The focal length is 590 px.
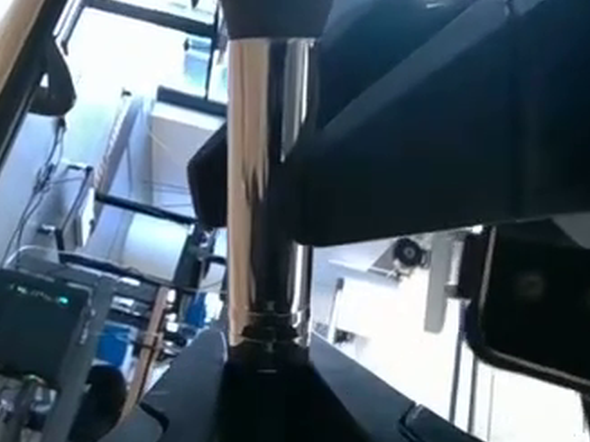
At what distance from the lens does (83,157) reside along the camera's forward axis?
380.8 cm

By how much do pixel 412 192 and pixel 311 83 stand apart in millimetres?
20

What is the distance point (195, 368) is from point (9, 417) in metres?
3.22

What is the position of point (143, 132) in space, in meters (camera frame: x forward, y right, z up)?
(4.931, -1.305, 0.759)

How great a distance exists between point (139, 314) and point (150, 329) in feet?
0.56

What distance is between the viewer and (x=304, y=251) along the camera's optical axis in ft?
0.28

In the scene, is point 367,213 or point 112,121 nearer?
point 367,213

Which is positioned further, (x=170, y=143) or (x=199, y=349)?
(x=170, y=143)

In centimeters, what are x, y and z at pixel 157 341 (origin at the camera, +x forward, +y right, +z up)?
(316.0, -76.5, -67.2)

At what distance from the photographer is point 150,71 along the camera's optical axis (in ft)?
15.25

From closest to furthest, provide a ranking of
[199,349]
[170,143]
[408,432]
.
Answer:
[408,432]
[199,349]
[170,143]

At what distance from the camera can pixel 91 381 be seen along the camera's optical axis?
2.96m

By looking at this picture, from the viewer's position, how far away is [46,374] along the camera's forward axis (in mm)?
2656

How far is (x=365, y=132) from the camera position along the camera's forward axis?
0.08m

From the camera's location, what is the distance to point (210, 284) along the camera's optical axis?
3.46 m

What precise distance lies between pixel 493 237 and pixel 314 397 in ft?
0.36

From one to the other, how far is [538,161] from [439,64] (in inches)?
0.76

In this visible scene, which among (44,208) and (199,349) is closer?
(199,349)

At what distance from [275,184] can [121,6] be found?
3538 millimetres

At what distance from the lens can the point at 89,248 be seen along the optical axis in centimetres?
382.7

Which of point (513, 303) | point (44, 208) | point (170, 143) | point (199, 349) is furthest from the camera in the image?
point (170, 143)

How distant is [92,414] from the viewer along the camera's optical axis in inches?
116.79

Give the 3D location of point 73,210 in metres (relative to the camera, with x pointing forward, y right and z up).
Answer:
(3.494, -1.380, 0.071)
